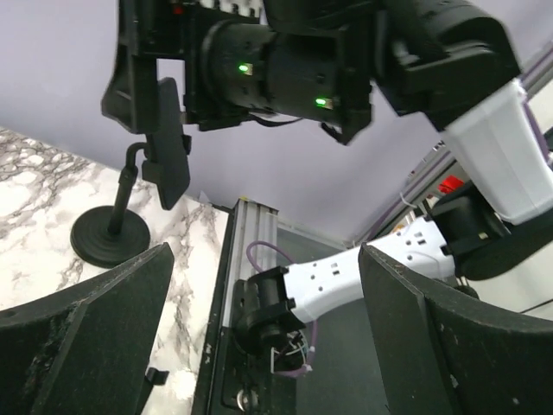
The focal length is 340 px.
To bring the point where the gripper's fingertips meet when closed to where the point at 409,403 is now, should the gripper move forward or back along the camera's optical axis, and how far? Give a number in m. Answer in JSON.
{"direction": "back", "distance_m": 0.054}

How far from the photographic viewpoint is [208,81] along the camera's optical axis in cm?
24.1

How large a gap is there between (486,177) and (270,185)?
1.527ft

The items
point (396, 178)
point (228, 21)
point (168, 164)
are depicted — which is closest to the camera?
point (228, 21)

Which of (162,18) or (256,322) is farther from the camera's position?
(256,322)

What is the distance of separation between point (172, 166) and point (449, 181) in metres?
0.51

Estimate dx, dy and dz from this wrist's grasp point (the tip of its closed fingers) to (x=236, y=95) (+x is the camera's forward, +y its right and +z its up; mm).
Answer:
(89, -24, 101)

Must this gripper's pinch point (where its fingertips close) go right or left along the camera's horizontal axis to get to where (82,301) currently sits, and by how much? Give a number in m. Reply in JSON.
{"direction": "left", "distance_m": 0.044}

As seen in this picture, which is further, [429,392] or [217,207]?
[217,207]

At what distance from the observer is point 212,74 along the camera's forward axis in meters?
0.24

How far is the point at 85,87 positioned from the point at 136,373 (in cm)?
58.7

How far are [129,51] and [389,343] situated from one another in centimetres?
22.5

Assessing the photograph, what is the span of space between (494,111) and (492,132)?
0.02 meters

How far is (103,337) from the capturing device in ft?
0.30

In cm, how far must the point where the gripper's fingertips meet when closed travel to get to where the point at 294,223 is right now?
61.3

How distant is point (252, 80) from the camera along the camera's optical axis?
0.22m

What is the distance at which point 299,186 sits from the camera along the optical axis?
0.70m

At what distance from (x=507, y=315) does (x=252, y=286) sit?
1.274 feet

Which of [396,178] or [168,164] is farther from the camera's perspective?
[396,178]

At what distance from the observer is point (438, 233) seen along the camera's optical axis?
0.37 meters

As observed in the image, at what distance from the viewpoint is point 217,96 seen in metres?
0.25

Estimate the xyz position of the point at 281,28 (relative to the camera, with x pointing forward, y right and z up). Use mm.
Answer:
(181, 1, 99)

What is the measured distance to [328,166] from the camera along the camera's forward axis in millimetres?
669

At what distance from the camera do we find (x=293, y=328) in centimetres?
43.1

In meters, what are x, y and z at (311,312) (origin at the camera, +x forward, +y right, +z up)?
(0.412, 0.040, -0.123)

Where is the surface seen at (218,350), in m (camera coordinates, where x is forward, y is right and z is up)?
(0.491, -0.088, -0.202)

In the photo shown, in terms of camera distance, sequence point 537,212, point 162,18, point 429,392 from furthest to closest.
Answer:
point 537,212 > point 162,18 > point 429,392
